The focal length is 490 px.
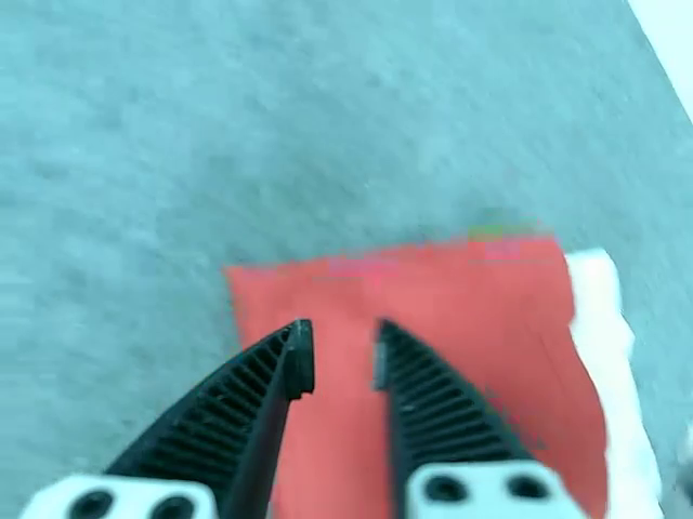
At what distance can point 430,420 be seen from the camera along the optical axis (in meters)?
0.092

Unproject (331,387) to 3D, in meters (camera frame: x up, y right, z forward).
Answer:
(-0.057, -0.001, 0.209)

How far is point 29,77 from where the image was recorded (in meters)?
0.219

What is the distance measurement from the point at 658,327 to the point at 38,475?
1.106ft

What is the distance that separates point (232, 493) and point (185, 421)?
19 mm

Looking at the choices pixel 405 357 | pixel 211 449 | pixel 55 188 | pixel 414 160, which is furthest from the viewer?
pixel 414 160

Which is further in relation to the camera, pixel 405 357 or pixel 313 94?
pixel 313 94

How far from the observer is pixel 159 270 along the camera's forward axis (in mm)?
220

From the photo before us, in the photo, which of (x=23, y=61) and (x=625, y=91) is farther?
(x=625, y=91)

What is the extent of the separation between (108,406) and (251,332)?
0.212ft

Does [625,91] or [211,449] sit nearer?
[211,449]

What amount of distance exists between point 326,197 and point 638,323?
0.678ft

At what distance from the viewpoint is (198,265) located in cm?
22.7

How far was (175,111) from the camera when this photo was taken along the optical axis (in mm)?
237

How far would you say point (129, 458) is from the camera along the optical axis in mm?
82

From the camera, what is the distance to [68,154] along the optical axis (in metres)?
0.218

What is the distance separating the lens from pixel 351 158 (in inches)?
10.23

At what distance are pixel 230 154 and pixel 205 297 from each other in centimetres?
7.2

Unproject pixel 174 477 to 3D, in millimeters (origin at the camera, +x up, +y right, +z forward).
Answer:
(-36, -26, 80)

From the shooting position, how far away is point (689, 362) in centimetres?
30.6

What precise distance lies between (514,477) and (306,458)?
0.143 meters

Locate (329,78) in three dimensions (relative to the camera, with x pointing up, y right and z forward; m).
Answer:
(0.095, -0.002, 0.265)

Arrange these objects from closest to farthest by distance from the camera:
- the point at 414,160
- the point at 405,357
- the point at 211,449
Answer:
the point at 211,449, the point at 405,357, the point at 414,160
